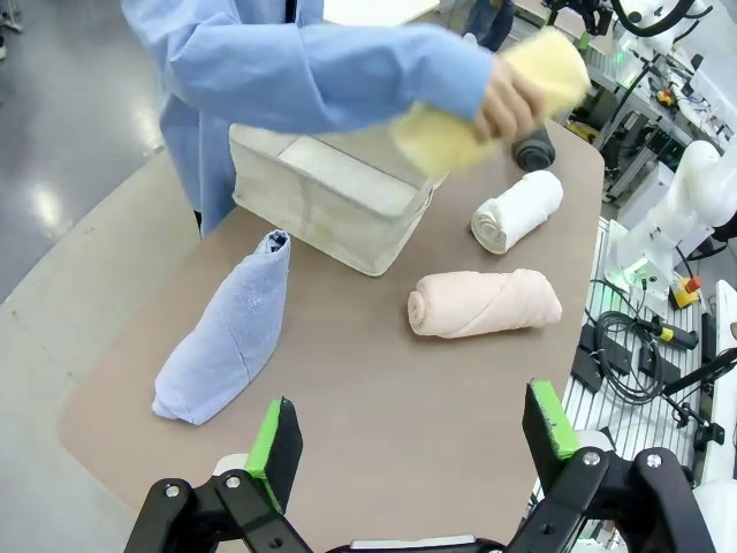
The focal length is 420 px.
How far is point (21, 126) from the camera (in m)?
1.74
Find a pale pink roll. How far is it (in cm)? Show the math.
Pixel: (458, 304)
Edge pixels: (480, 273), (487, 332)
Span in pixels = √((487 - 480)² + (332 - 273)²) = 59 px
Real span ≈ 8.3 cm
Distance = focal length · real span / span in pixels = 420 · 8.3 / 59 = 59.1 cm
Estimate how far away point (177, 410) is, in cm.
43.7
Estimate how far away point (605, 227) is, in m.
1.03
